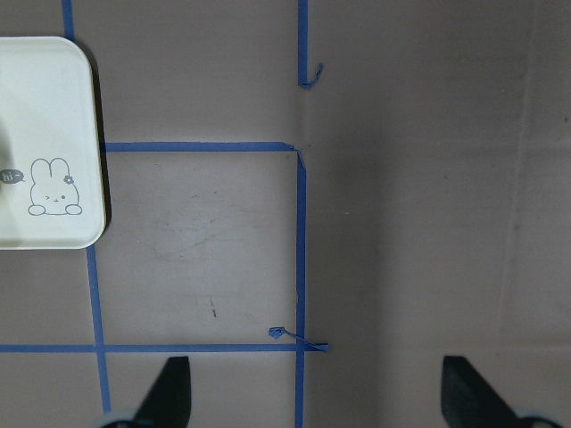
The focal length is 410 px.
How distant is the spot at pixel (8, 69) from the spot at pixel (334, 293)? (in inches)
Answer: 16.8in.
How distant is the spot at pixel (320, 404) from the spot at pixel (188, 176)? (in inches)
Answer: 12.7in.
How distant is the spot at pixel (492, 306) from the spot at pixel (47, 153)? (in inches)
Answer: 21.1in.
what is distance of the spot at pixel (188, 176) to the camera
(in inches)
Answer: 17.9in.
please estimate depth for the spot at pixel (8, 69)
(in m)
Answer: 0.428m.
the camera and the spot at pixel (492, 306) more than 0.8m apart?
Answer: No.
